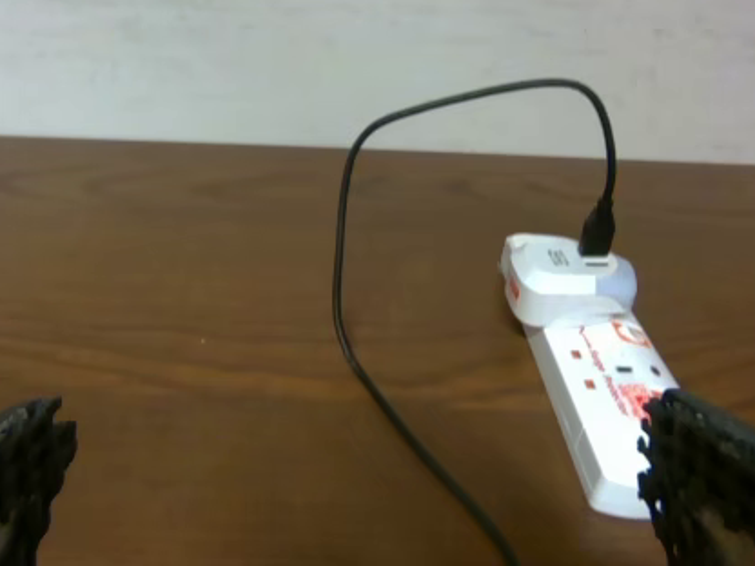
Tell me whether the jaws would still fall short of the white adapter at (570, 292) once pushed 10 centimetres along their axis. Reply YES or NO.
YES.
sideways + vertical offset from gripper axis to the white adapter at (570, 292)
Right by 12.6 centimetres, down by 9.3 centimetres.
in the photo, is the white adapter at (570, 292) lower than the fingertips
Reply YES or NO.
NO.
